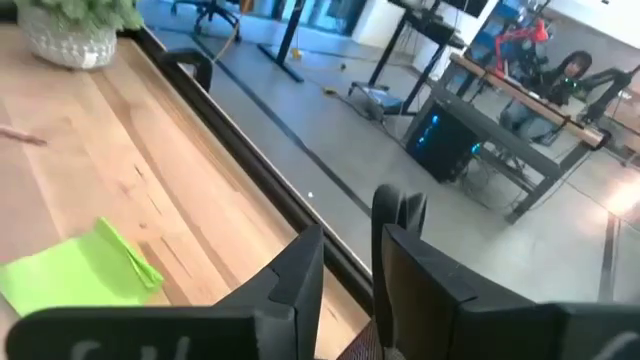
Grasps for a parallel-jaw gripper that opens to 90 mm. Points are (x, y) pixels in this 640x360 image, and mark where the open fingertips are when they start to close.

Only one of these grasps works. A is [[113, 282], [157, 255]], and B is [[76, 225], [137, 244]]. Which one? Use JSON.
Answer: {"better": "A", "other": "slips"}

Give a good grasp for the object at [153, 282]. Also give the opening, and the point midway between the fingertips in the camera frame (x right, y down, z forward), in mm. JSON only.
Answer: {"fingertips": [[107, 265], [143, 245]], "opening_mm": 29, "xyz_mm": [-151, 57, 243]}

